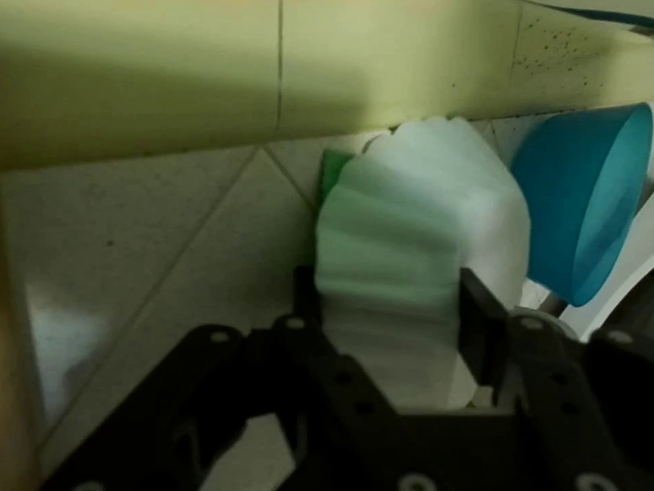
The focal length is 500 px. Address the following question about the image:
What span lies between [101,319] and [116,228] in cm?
2.3

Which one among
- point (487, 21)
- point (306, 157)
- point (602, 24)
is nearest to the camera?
point (306, 157)

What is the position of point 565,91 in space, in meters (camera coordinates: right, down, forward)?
(0.141, -0.091, 0.308)

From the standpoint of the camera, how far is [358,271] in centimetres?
15.6

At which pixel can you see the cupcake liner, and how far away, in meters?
[394,232], 0.156 meters

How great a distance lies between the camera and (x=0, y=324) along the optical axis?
0.302 feet

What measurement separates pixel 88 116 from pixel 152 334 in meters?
0.058

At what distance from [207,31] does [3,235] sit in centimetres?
6.2

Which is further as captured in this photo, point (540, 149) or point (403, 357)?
point (540, 149)

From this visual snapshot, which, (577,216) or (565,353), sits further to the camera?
(577,216)

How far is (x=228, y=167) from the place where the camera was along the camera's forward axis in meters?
0.131

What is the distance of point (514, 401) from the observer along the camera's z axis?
0.357ft

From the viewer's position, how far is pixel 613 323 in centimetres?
40.6

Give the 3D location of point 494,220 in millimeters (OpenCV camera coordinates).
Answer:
(56, -8, 172)

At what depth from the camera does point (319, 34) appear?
140 millimetres

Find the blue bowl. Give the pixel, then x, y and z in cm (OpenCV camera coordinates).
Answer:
(558,197), at (12.0, -2.5, 26.9)

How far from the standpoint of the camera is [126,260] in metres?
0.116

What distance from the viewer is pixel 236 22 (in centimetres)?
11.8
